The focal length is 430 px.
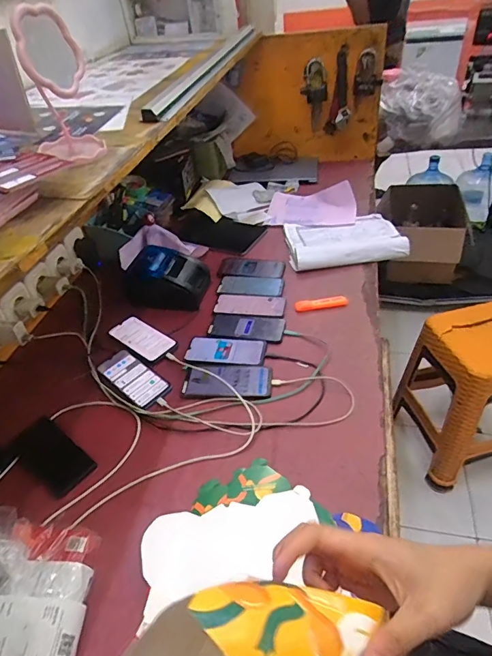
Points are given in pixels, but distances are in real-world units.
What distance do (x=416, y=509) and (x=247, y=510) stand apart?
3.711ft

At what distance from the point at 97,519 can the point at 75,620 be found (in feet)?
0.46

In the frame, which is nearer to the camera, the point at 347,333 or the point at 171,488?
the point at 171,488

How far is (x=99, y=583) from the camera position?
1.898 feet

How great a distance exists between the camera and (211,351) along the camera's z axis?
90.6cm

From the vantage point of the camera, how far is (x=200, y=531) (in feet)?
1.98

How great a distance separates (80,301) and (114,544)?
53.9 cm

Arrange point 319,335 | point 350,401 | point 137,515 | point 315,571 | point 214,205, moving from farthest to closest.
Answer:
point 214,205 → point 319,335 → point 350,401 → point 137,515 → point 315,571

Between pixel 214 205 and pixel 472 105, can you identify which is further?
pixel 472 105

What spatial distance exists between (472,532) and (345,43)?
5.562ft

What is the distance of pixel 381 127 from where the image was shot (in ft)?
5.37

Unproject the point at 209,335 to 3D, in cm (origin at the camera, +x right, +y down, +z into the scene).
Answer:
(-8.1, 1.6, 95.1)

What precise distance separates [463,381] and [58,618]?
3.786 ft

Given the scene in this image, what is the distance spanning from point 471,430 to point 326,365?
0.78 m

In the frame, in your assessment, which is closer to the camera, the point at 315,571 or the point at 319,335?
the point at 315,571

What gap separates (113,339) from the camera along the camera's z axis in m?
0.96

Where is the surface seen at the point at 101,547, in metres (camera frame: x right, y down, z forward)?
(-0.203, 0.308, 0.602)

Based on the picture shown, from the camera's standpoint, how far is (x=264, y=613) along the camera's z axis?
0.782 feet

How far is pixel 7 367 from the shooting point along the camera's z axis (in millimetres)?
860

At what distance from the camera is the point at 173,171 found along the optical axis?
1.45 meters

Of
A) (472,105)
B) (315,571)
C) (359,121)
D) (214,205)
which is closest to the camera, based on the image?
(315,571)

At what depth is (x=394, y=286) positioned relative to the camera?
221.5 centimetres

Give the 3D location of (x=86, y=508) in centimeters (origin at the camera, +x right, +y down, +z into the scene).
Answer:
(-24.9, 28.0, 66.7)
